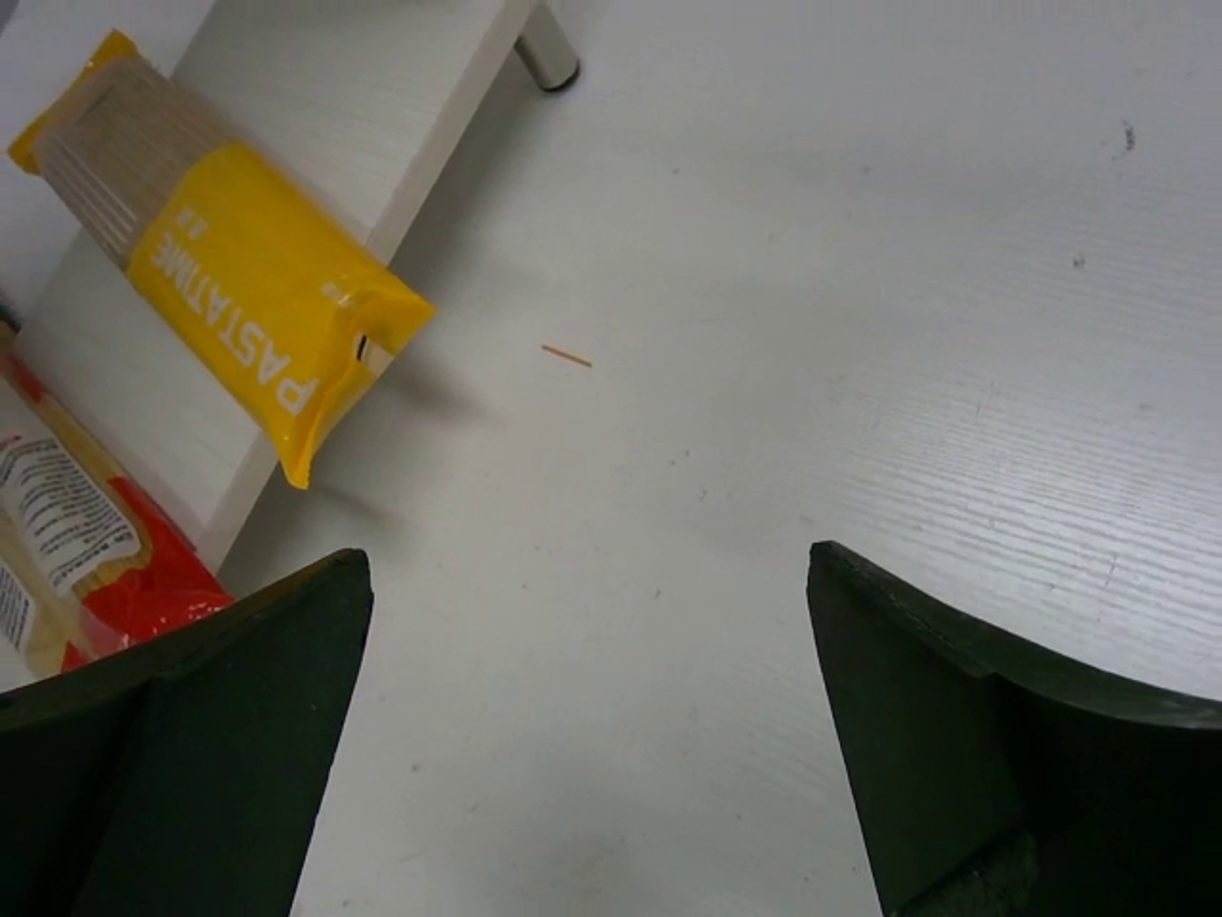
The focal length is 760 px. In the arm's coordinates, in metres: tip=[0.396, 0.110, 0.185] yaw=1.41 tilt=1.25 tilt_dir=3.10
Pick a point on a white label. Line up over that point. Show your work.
White label: pixel (65, 516)
Spot straight below the gripper: (742, 646)
Offset right in the image ≈ -0.240 m
Offset up in the image ≈ 0.049 m
Image right, in the arm's axes = (cos(yaw), sin(yaw)) = (cos(1.41), sin(1.41)) = (0.160, 0.987)
Image up, in the arm's axes = (-sin(yaw), cos(yaw)) = (-0.987, 0.160)
Move = offset right × image right + offset up × image up = -0.240 × (0.160, 0.987) + 0.049 × (-0.987, 0.160) = (-0.087, -0.229) m
Target = tip + move = (0.396, 0.110) + (-0.087, -0.229) = (0.309, -0.119) m
Length of the move = √((-0.087)² + (-0.229)²) = 0.245 m
Already lined up (within 0.02 m)? 0.245 ≥ 0.02, so no
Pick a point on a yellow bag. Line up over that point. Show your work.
Yellow bag: pixel (294, 316)
Spot straight below the gripper: (742, 646)
Offset right in the image ≈ -0.134 m
Offset up in the image ≈ 0.112 m
Image right, in the arm's axes = (cos(yaw), sin(yaw)) = (cos(1.41), sin(1.41)) = (0.160, 0.987)
Image up, in the arm's axes = (-sin(yaw), cos(yaw)) = (-0.987, 0.160)
Move = offset right × image right + offset up × image up = -0.134 × (0.160, 0.987) + 0.112 × (-0.987, 0.160) = (-0.132, -0.114) m
Target = tip + move = (0.396, 0.110) + (-0.132, -0.114) = (0.264, -0.004) m
Length of the move = √((-0.132)² + (-0.114)²) = 0.174 m
Already lined up (within 0.02 m)? 0.174 ≥ 0.02, so no
